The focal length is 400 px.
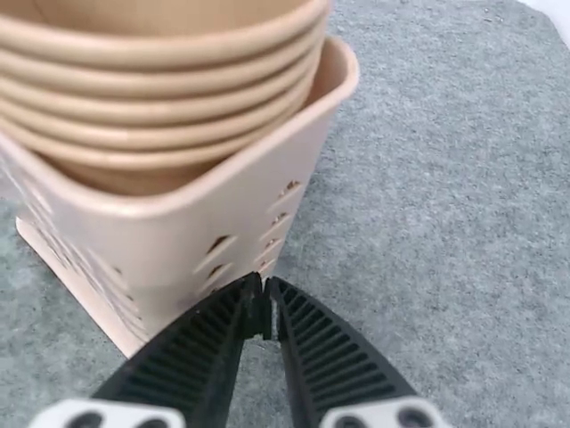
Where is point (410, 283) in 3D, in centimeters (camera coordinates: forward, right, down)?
(25.4, 7.4, 4.3)

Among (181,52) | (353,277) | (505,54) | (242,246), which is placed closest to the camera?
(181,52)

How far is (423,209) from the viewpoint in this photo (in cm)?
29.1

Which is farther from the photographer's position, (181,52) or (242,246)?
(242,246)

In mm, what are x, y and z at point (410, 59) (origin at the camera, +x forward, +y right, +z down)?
(397, 115, -153)

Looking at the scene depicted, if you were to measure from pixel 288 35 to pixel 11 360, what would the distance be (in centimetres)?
20.9

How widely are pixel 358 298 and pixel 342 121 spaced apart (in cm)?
15.3

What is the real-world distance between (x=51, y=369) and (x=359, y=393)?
0.569 feet

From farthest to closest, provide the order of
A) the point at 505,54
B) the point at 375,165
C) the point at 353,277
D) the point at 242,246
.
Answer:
the point at 505,54 → the point at 375,165 → the point at 353,277 → the point at 242,246

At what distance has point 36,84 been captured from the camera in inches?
2.37

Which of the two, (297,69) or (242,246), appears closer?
(297,69)

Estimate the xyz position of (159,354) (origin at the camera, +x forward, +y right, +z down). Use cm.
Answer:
(9.0, -3.0, 3.1)

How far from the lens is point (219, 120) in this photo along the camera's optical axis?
0.07 meters

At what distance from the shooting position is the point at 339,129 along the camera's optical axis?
1.056ft

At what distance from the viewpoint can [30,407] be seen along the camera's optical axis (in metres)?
0.18

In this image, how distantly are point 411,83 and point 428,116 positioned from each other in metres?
0.04

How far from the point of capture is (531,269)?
276 millimetres

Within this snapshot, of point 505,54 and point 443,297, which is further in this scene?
point 505,54

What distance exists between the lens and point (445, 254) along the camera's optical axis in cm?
27.2

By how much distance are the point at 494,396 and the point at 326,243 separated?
0.13 m

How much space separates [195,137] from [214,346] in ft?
0.17

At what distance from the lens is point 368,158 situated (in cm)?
31.0

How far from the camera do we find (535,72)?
42.4 cm
